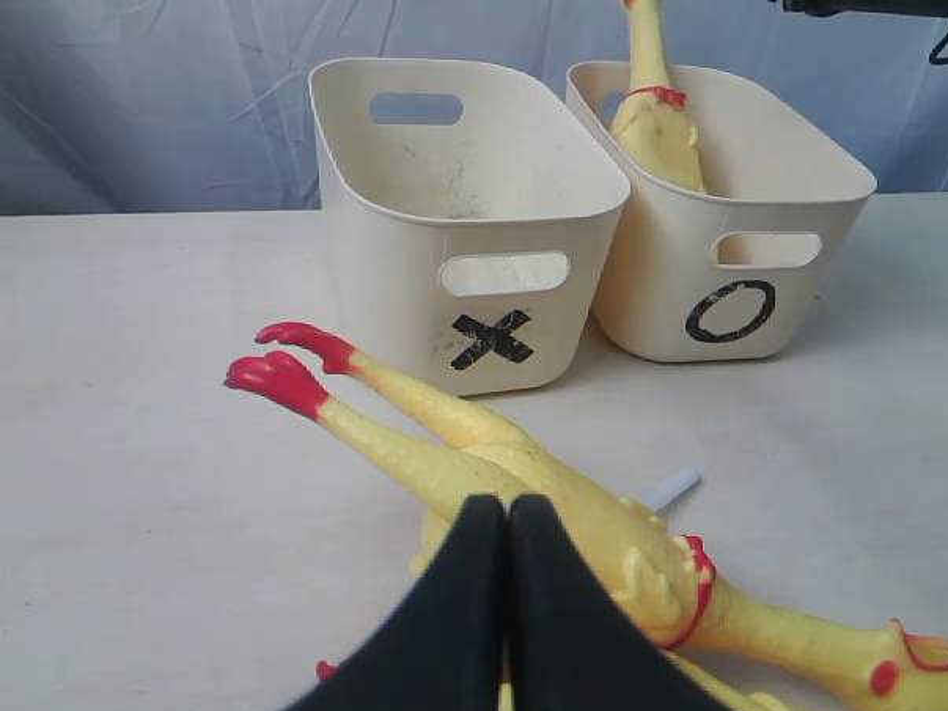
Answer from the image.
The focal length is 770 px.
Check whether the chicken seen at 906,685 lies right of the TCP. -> yes
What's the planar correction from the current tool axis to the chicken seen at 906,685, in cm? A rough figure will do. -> right 18 cm / down 19 cm
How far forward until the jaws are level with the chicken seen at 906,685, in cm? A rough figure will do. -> 17 cm
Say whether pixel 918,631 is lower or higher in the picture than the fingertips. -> lower
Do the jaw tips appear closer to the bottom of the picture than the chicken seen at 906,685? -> no
